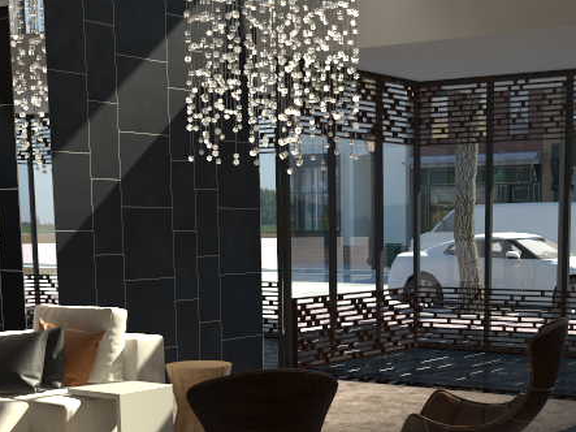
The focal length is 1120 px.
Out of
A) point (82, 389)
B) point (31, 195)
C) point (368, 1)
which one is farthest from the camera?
point (368, 1)

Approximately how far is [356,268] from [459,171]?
62.3 inches

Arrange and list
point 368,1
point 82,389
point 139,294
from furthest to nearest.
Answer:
point 368,1, point 139,294, point 82,389

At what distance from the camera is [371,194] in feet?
37.8

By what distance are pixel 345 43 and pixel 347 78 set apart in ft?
3.65

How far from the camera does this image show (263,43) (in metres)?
8.25

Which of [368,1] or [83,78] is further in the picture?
[368,1]

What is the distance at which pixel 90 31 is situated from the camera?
8.60 metres

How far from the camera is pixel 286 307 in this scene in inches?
406

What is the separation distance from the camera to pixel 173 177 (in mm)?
9240

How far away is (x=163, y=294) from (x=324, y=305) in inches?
83.8

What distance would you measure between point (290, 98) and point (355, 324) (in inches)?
91.4

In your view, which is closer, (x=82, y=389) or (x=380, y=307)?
(x=82, y=389)

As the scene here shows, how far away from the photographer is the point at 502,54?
33.2ft

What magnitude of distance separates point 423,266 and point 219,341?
327cm

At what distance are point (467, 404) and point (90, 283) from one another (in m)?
3.94

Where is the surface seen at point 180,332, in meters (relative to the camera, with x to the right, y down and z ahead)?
(-0.88, 0.96, 9.24)

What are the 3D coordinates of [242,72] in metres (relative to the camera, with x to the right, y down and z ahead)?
(-0.37, -1.19, 9.95)

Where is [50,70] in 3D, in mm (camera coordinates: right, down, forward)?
(-1652, -979, 8288)

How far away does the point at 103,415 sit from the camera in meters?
6.12

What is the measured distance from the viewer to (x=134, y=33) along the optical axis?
8953mm

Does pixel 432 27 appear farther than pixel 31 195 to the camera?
Yes

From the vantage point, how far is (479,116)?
11.7 metres
